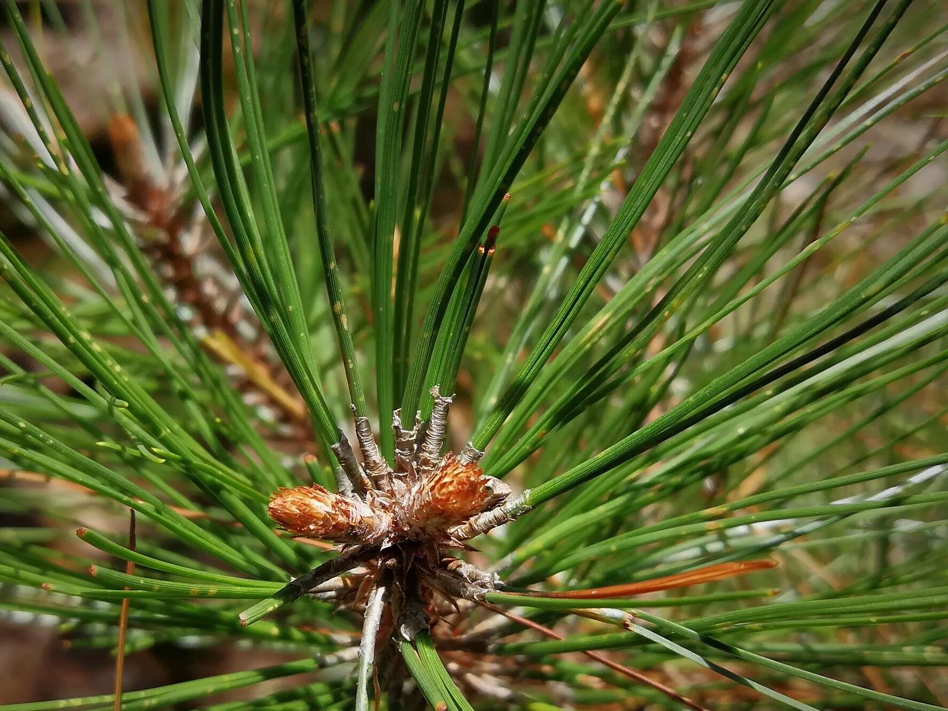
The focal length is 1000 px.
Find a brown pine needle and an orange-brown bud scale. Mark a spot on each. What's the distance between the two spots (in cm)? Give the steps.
Brown pine needle: pixel (665, 693), depth ≈ 12.3 cm
Orange-brown bud scale: pixel (326, 514), depth ≈ 11.1 cm
Difference across the image ≈ 4.7 cm
Depth difference = 12.3 − 11.1 = 1.2 cm
Straight-line distance = √(difference across the image² + depth difference²) = √(4.7² + 1.2²) = 4.9 cm
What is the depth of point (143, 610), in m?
0.129
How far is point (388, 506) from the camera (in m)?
0.119
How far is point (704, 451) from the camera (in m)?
0.131
